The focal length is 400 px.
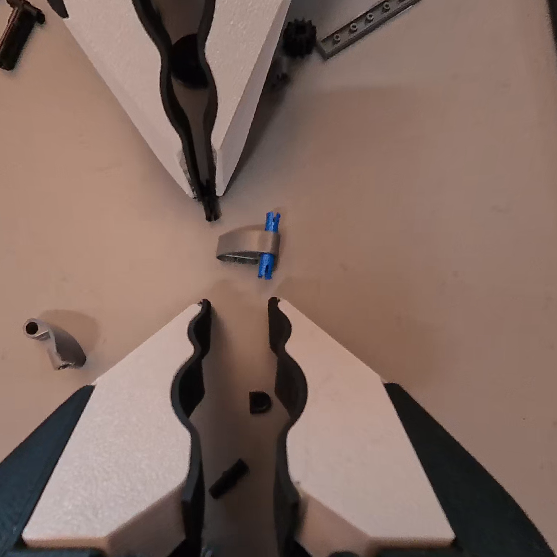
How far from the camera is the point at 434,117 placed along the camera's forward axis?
0.181 meters

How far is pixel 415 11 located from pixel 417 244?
9.9 cm

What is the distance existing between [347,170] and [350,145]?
0.011 metres

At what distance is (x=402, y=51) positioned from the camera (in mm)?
189

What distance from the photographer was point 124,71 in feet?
0.414

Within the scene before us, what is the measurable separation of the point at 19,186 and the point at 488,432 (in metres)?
0.206

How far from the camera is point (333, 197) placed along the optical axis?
0.170 m

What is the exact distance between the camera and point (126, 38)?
0.398ft

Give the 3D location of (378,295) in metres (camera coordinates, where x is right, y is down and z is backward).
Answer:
(0.037, 0.008, -0.159)

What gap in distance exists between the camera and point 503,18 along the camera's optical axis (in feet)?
0.637

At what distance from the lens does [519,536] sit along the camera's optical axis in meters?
0.061

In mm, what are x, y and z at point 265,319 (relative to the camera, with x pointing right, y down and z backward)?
(-6, 17, -154)

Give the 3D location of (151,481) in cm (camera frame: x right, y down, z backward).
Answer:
(-2.3, 3.6, -6.4)

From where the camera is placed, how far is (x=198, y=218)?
16.5cm

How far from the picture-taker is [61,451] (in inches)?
2.70

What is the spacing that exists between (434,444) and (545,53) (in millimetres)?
180
